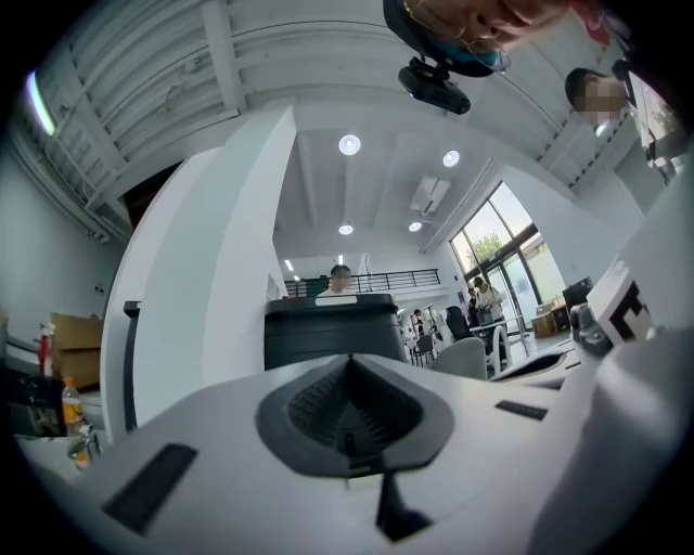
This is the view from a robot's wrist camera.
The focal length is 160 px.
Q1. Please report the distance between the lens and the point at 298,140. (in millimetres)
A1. 3325 mm

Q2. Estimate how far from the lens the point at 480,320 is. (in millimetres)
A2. 2151 mm

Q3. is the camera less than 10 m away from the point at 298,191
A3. yes

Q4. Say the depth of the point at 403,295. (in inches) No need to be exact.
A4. 239 in

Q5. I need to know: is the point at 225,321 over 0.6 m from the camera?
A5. no

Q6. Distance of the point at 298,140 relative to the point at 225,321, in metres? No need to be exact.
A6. 4.78 m

